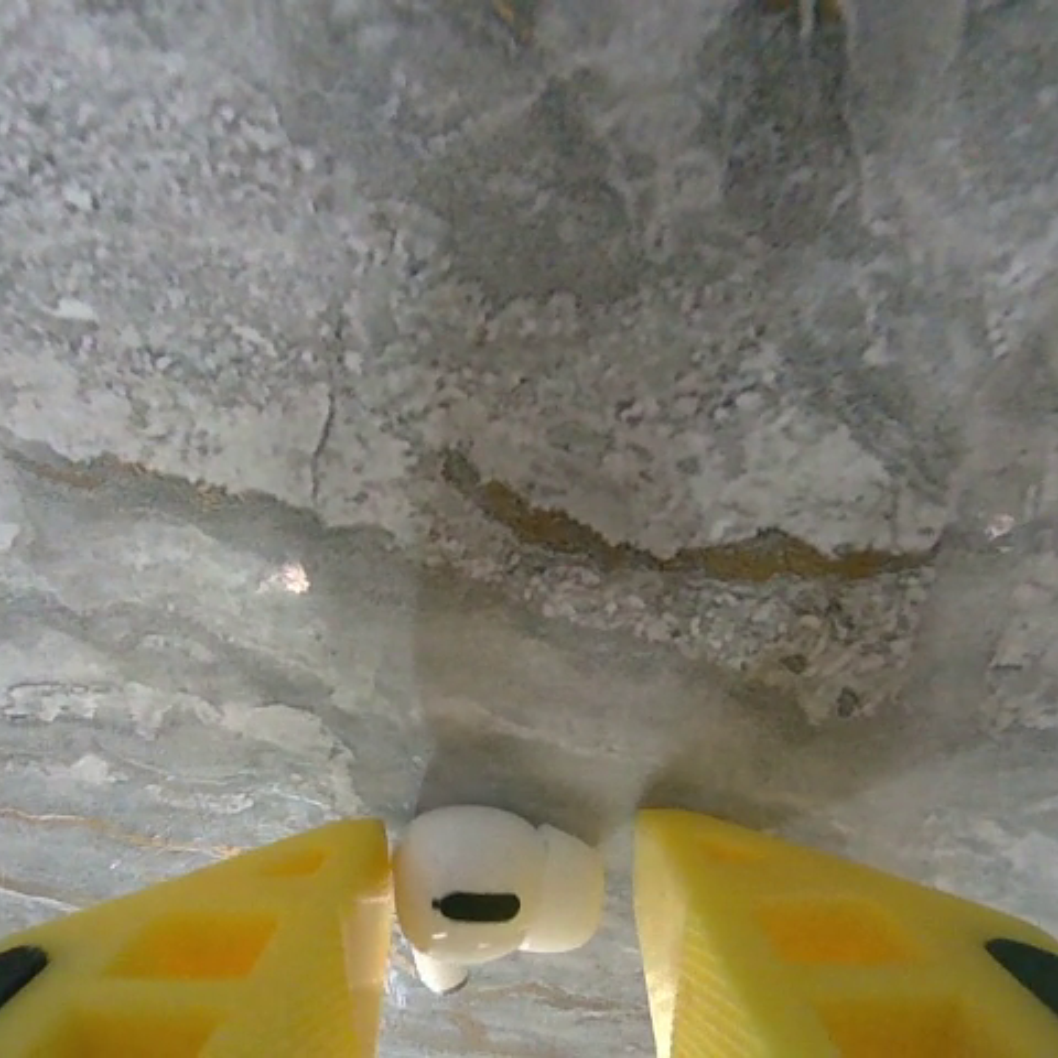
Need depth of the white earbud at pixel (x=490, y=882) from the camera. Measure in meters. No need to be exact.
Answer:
About 0.09 m from the camera.
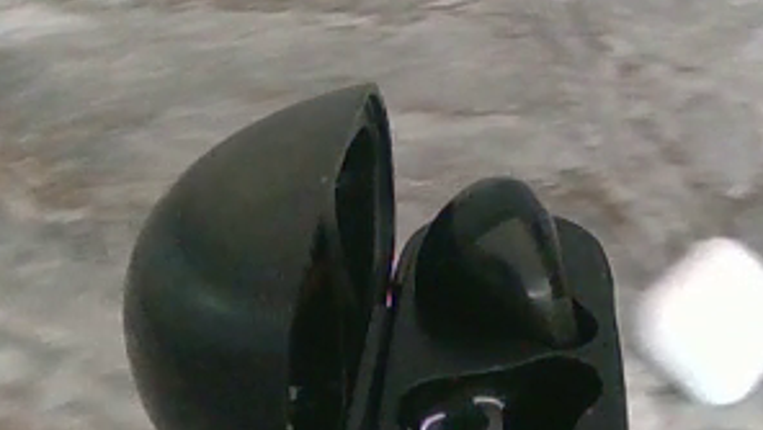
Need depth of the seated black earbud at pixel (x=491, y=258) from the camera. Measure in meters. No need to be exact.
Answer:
About 0.09 m from the camera.
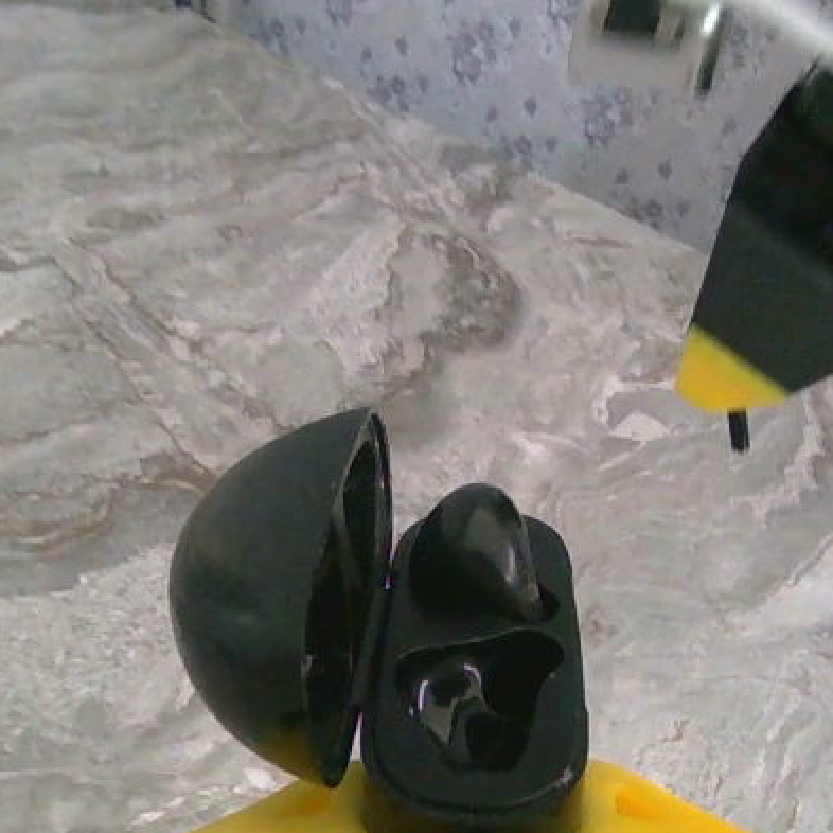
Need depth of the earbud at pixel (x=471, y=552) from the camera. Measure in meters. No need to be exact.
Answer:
About 0.08 m from the camera.
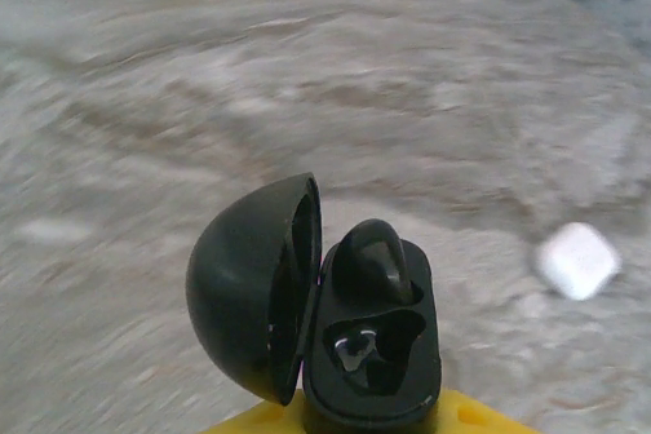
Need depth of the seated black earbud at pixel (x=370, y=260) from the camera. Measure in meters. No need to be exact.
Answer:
About 0.08 m from the camera.
